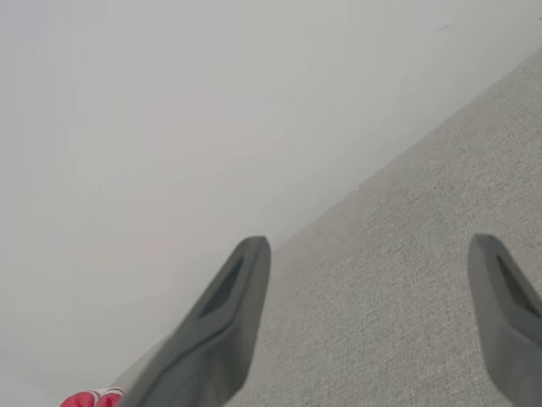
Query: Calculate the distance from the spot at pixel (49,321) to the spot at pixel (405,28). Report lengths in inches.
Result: 30.2
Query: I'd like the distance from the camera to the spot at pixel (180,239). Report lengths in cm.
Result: 76.7
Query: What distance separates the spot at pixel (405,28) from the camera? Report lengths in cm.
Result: 53.0
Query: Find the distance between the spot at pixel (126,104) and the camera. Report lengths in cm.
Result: 64.6
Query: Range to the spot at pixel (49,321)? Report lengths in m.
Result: 0.925
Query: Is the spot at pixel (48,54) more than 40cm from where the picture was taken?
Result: Yes.
